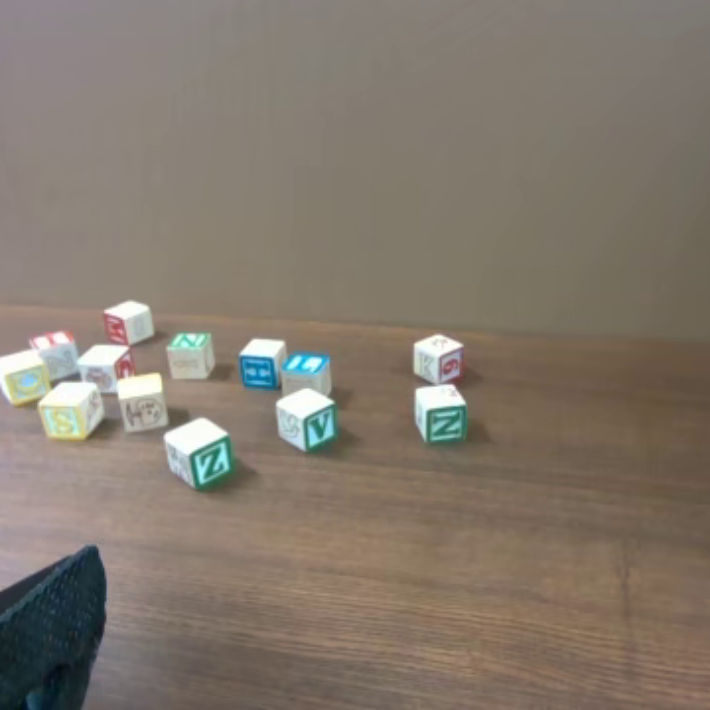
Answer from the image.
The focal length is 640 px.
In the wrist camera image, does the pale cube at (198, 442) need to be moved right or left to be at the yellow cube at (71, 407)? left
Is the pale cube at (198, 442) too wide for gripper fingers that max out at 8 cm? no
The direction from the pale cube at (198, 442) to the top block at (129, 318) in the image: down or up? up
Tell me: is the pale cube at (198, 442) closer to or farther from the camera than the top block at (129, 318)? closer
